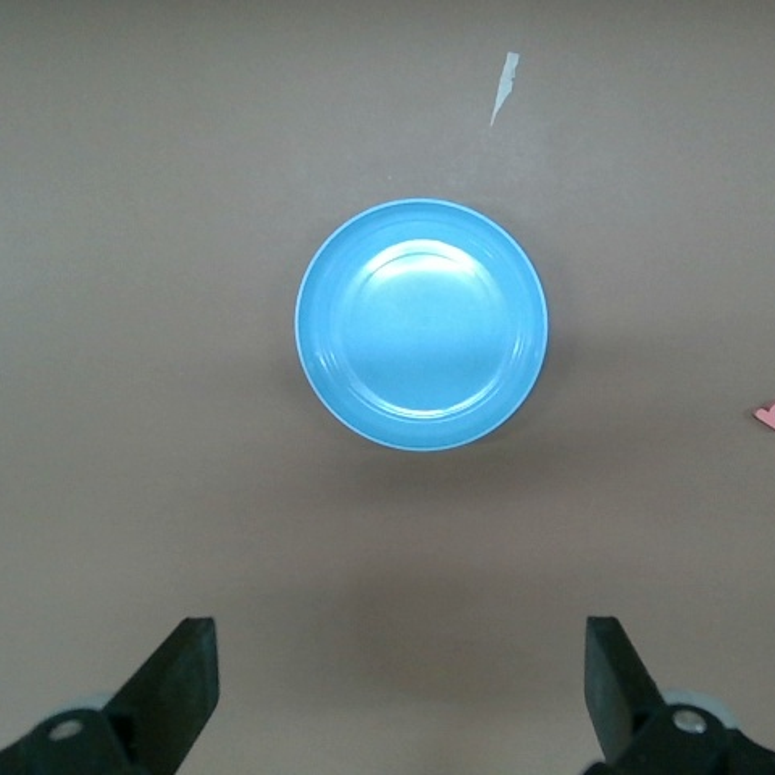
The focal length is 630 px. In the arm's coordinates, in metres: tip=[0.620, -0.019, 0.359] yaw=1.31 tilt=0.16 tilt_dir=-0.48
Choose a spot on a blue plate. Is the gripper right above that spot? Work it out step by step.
Blue plate: at (422, 318)
Where the gripper would land: (444, 364)
Offset right in the image ≈ -0.017 m
Offset up in the image ≈ 0.038 m
Image right, in the arm's axes = (cos(yaw), sin(yaw)) = (cos(1.31), sin(1.31)) = (0.258, 0.966)
Image up, in the arm's axes = (-sin(yaw), cos(yaw)) = (-0.966, 0.258)
Move = offset right × image right + offset up × image up = -0.017 × (0.258, 0.966) + 0.038 × (-0.966, 0.258) = (-0.041, -0.007) m
New position = tip + move = (0.620, -0.019) + (-0.041, -0.007) = (0.579, -0.026) m
Distance to move = √((-0.041)² + (-0.007)²) = 0.042 m
Lined up (within 0.02 m)? 0.042 ≥ 0.02, so no
